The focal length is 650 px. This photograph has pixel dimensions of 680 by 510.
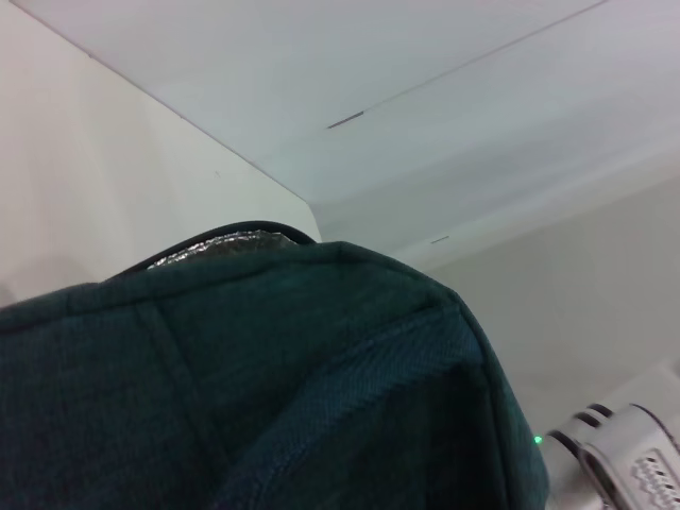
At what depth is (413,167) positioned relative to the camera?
0.92 metres

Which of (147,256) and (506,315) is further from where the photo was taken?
(506,315)

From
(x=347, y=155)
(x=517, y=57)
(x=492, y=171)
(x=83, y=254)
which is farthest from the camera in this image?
(x=492, y=171)

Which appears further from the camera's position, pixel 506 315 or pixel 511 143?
pixel 506 315

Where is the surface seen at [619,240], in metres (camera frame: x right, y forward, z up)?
(0.658, 1.502, 0.040)

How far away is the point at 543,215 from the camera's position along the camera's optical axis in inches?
55.99

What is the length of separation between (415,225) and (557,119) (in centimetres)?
39.6

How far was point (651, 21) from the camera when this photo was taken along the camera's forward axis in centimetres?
67.5

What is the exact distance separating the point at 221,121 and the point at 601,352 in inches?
46.36

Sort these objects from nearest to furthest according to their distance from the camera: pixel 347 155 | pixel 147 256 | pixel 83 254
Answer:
1. pixel 83 254
2. pixel 147 256
3. pixel 347 155

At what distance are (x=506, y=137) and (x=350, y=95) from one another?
31.4cm

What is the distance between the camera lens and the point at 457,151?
0.90 m

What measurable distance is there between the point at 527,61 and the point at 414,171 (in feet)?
0.91

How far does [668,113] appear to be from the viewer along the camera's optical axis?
966 mm

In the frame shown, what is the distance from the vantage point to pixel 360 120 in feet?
2.41

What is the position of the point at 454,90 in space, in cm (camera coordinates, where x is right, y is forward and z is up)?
(13.3, 71.7, 18.5)

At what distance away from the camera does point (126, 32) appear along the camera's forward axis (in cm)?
48.8

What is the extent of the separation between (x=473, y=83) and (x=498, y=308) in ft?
3.12

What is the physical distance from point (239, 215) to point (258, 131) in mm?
94

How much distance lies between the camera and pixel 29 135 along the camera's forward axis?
0.39 metres

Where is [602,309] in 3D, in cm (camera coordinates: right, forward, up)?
(62.3, 151.0, -12.0)

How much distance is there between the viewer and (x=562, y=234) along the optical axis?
1.54 meters
